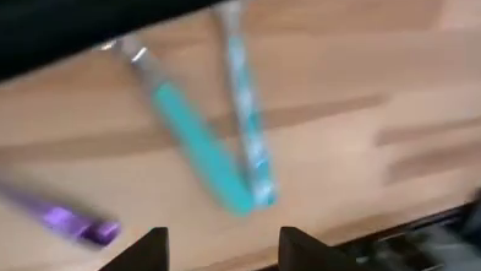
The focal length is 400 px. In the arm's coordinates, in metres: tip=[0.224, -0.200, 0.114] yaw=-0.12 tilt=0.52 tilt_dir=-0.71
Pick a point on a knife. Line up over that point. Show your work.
Knife: pixel (245, 124)
Where the gripper would land: (108, 85)
Error right in the picture: about 0.079 m
Error up in the picture: about -0.038 m
Picture right, in the arm's axes = (cos(yaw), sin(yaw)) = (cos(-0.12), sin(-0.12)) = (0.993, -0.120)
Picture up, in the arm's axes = (-sin(yaw), cos(yaw)) = (0.120, 0.993)
Move = error right * picture right + error up * picture up = 0.079 * (0.993, -0.120) + (-0.038) * (0.120, 0.993) = (0.074, -0.047) m
Target = tip + move = (0.224, -0.200) + (0.074, -0.047) = (0.298, -0.247) m
Length of the move = sqrt(0.074^2 + (-0.047)^2) = 0.088 m
Already lined up (within 0.02 m)? 0.088 >= 0.02, so no
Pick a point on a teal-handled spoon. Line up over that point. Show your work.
Teal-handled spoon: pixel (192, 147)
Where the gripper would land: (108, 85)
Error right in the picture: about 0.040 m
Error up in the picture: about -0.040 m
Picture right, in the arm's axes = (cos(yaw), sin(yaw)) = (cos(-0.12), sin(-0.12)) = (0.993, -0.120)
Picture up, in the arm's axes = (-sin(yaw), cos(yaw)) = (0.120, 0.993)
Move = error right * picture right + error up * picture up = 0.040 * (0.993, -0.120) + (-0.040) * (0.120, 0.993) = (0.035, -0.045) m
Target = tip + move = (0.224, -0.200) + (0.035, -0.045) = (0.259, -0.245) m
Length of the move = sqrt(0.035^2 + (-0.045)^2) = 0.057 m
Already lined up (within 0.02 m)? 0.057 >= 0.02, so no
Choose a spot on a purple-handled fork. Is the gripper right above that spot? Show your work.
Purple-handled fork: pixel (31, 202)
Where the gripper would land: (108, 85)
Error right in the picture: about -0.051 m
Error up in the picture: about -0.058 m
Picture right, in the arm's axes = (cos(yaw), sin(yaw)) = (cos(-0.12), sin(-0.12)) = (0.993, -0.120)
Picture up, in the arm's axes = (-sin(yaw), cos(yaw)) = (0.120, 0.993)
Move = error right * picture right + error up * picture up = -0.051 * (0.993, -0.120) + (-0.058) * (0.120, 0.993) = (-0.058, -0.051) m
Target = tip + move = (0.224, -0.200) + (-0.058, -0.051) = (0.166, -0.251) m
Length of the move = sqrt((-0.058)^2 + (-0.051)^2) = 0.077 m
Lined up (within 0.02 m)? 0.077 >= 0.02, so no
